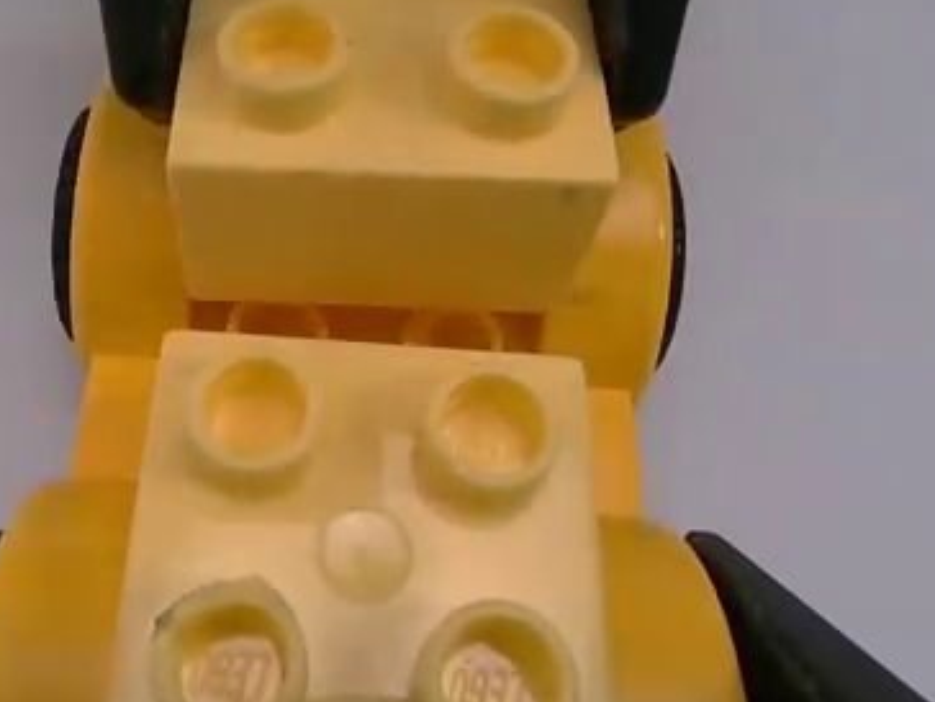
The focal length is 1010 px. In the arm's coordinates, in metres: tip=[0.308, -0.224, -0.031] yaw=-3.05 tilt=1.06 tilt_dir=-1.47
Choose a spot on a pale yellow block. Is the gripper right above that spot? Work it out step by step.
Pale yellow block: at (363, 561)
Where the gripper would land: (332, 592)
Error right in the image ~ 0.002 m
Error up in the image ~ -0.006 m (measured parallel to the ground, though from here the point appears above the landing spot)
Image right, in the arm's axes = (cos(yaw), sin(yaw)) = (cos(-3.05), sin(-3.05)) = (-0.996, -0.091)
Image up, in the arm's axes = (-sin(yaw), cos(yaw)) = (0.091, -0.996)
Move = error right * image right + error up * image up = 0.002 * (-0.996, -0.091) + (-0.006) * (0.091, -0.996) = (-0.003, 0.006) m
New position = tip + move = (0.308, -0.224) + (-0.003, 0.006) = (0.305, -0.218) m
Distance to move = sqrt((-0.003)**2 + 0.006**2) = 0.007 m
Lined up (within 0.02 m)? 0.007 < 0.02, so yes
